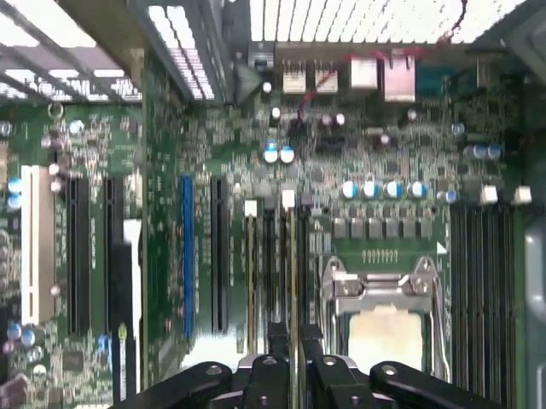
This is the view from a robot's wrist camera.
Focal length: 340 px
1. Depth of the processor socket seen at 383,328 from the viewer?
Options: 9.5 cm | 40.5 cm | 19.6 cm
19.6 cm
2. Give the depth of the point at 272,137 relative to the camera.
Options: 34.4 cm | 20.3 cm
20.3 cm
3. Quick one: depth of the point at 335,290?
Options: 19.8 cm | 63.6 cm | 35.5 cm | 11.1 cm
19.8 cm
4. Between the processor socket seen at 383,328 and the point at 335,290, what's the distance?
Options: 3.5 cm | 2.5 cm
3.5 cm
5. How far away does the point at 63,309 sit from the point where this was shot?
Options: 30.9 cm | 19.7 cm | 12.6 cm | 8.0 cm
19.7 cm
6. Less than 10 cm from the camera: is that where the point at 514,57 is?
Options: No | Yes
No
